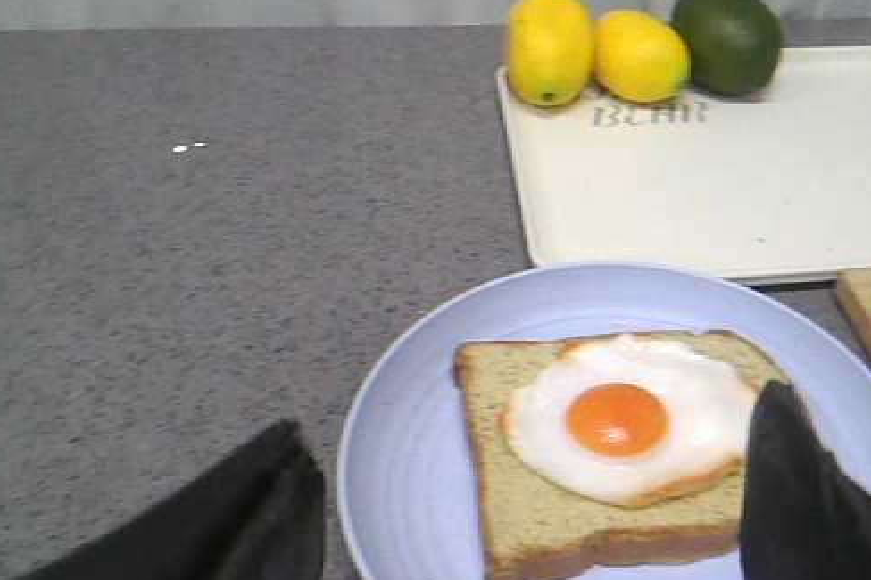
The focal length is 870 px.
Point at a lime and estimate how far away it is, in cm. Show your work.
Pixel: (727, 29)
Edge pixels: (691, 52), (779, 22)
Span in pixels = sqrt((779 - 691)**2 + (52 - 22)**2) = 93 px
True span ~ 6.2 cm
Distance = focal length * true span / span in pixels = 870 * 6.2 / 93 = 58.0 cm
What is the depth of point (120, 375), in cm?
39.9
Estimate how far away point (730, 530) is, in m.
0.323
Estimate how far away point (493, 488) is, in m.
0.330
